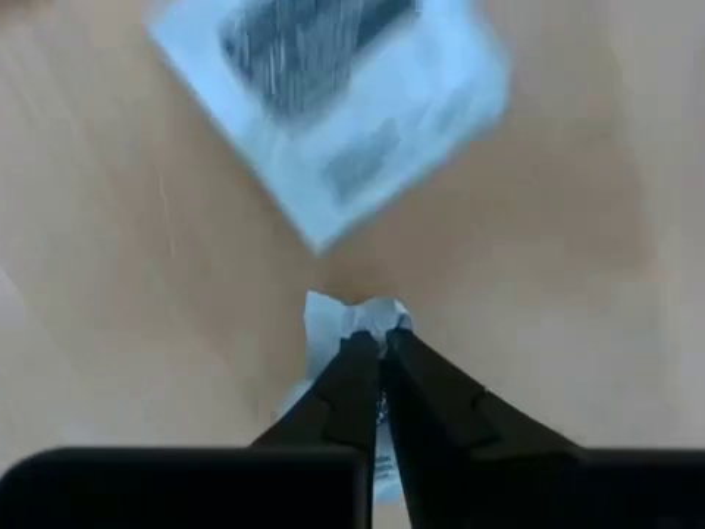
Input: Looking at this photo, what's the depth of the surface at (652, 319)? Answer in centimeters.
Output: 12 centimeters
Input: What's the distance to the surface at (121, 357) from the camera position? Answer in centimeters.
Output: 12 centimeters
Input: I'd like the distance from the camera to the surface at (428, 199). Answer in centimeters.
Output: 10 centimeters
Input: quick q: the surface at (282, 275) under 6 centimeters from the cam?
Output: No
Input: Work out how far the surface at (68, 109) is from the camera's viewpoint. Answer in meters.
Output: 0.09 meters
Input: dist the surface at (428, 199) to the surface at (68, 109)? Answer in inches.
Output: 3 inches
